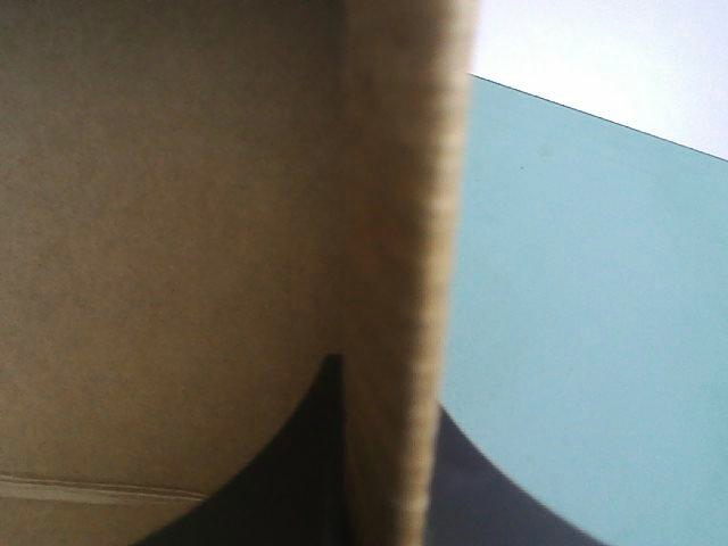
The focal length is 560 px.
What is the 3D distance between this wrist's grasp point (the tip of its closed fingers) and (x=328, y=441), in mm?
40

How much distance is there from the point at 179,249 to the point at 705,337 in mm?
546

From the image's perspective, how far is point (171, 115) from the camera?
0.145 meters

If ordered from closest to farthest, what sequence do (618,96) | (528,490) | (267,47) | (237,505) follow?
(237,505) < (267,47) < (528,490) < (618,96)

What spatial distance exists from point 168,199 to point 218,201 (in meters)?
0.013

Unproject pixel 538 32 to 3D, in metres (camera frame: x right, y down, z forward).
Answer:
(0.194, -0.236, 0.624)

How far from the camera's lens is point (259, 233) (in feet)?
0.498

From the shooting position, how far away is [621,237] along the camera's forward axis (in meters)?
0.579

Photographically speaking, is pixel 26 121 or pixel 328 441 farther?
pixel 26 121

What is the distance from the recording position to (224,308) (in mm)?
157

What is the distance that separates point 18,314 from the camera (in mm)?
159

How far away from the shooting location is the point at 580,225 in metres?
0.579

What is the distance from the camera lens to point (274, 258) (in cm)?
15.3

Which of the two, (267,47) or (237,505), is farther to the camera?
(267,47)

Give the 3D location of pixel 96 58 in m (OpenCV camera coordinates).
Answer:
(-0.067, -0.047, 0.142)

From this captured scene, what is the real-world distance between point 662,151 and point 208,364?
628mm

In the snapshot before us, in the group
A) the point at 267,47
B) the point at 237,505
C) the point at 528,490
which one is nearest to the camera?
the point at 237,505

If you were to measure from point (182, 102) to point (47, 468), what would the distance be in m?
0.117

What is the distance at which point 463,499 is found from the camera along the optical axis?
69mm

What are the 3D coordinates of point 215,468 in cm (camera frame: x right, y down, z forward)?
(-4.4, 6.6, 16.8)

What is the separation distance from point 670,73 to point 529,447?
44.0 centimetres

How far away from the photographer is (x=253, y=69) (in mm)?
143

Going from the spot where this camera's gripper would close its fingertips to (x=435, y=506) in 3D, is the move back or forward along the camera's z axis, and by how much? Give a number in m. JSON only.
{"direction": "back", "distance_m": 0.055}

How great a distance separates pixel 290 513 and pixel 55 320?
12.3 centimetres

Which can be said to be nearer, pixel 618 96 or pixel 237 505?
pixel 237 505

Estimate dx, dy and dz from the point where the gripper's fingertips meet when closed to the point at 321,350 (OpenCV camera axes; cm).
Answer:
(-1.3, -0.3, 3.7)

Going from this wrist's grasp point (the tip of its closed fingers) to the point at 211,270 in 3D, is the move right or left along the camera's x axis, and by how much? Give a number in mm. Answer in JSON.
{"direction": "left", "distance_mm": 43}
